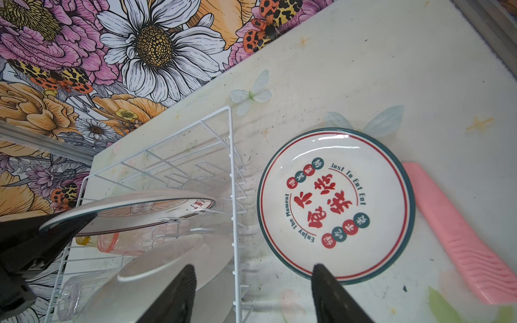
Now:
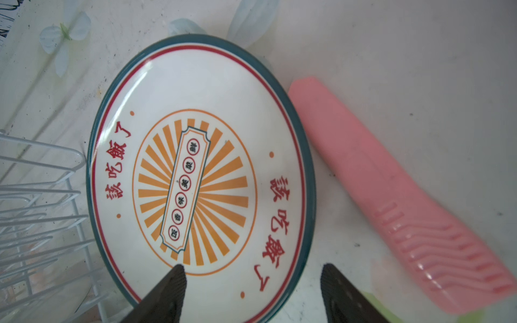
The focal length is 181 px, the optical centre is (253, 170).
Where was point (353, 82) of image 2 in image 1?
[440, 173]
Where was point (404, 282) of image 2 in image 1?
[461, 287]
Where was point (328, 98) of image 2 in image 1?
[425, 176]
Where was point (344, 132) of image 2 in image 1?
[433, 195]
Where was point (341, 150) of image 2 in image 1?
[430, 204]
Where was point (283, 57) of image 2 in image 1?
[398, 148]
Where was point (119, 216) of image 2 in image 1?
[272, 202]
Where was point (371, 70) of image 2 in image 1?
[452, 170]
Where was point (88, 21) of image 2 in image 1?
[270, 95]
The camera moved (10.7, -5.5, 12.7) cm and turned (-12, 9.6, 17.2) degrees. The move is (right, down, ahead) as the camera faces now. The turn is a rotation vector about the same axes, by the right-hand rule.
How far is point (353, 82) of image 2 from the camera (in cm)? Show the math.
Match in image 1: (440, 173)
Lens distortion: small, but non-square pixels can throw off triangulation
Depth ≈ 11.1 cm
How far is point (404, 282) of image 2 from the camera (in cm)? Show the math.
Match in image 1: (461, 287)
Lens distortion: small, but non-square pixels can throw off triangulation
Depth ≈ 10.4 cm
